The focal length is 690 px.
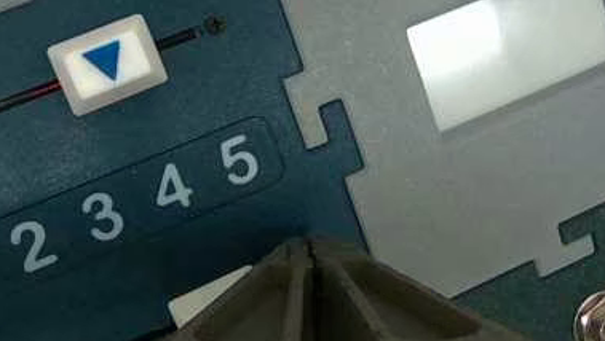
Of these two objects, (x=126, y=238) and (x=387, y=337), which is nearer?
(x=387, y=337)

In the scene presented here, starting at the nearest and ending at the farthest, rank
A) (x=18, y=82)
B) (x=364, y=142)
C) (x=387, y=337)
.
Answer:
1. (x=387, y=337)
2. (x=18, y=82)
3. (x=364, y=142)

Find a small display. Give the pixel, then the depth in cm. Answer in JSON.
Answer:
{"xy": [514, 43], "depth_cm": 15.9}

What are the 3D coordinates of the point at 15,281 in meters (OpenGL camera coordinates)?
(-0.057, -0.022, -0.136)

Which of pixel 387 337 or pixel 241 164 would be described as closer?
pixel 387 337

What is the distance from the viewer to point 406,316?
0.326 feet

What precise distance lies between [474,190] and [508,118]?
0.02 meters

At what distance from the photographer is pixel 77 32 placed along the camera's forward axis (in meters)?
0.13

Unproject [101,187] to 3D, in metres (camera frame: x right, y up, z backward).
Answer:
(-0.041, -0.003, -0.138)

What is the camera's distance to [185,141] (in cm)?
14.1

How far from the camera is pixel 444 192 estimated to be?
0.522 ft

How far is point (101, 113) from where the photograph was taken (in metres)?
0.14

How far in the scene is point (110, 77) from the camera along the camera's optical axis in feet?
0.40

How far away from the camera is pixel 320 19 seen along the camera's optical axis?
0.14 meters

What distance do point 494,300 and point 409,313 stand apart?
7.3 centimetres

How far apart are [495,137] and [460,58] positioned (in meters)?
0.02

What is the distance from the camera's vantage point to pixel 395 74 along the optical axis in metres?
0.15
